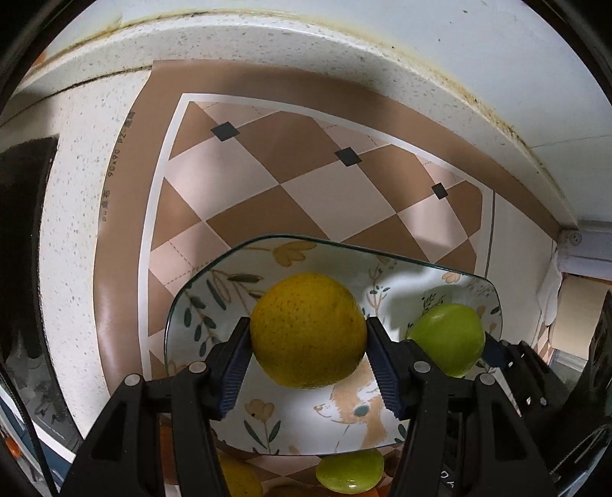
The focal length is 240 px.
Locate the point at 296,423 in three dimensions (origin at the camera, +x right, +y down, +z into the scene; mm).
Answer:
(-9, 124, 146)

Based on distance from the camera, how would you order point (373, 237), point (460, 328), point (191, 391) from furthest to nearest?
point (373, 237)
point (460, 328)
point (191, 391)

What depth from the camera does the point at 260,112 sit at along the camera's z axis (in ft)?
0.43

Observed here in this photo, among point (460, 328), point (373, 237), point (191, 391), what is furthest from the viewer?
point (373, 237)

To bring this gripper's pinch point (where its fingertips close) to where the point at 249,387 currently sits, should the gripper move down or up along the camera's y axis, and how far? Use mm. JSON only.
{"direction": "down", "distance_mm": 52}

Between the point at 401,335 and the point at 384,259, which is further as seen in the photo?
the point at 401,335

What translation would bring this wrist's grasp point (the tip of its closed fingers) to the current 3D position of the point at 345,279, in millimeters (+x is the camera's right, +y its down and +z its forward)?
(22, -23, 6)

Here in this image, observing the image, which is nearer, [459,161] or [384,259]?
[384,259]

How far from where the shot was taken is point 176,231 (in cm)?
12.8

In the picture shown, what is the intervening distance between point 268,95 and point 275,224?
0.297 feet

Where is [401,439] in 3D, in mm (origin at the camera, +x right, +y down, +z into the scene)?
(84, 160, 151)

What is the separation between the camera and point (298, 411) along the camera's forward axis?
0.15m

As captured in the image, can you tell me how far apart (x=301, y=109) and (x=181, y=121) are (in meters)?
0.08

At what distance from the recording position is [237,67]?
12.0 centimetres

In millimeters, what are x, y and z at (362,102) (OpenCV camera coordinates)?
(40, -115, 141)

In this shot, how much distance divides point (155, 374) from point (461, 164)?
30.6 cm

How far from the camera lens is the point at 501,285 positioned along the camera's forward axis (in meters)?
0.19

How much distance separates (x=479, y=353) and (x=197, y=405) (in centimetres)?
16.8

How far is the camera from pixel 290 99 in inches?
5.21

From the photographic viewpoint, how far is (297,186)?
5.52 inches

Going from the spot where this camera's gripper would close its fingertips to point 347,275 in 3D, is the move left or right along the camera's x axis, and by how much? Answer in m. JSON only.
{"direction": "right", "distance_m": 0.024}

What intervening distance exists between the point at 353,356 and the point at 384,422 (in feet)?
0.41

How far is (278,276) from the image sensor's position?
0.13 m

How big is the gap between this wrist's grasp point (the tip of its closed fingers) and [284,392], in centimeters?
6.2

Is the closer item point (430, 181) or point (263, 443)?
point (263, 443)

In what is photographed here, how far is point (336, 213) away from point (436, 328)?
9.8cm

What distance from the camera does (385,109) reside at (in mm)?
145
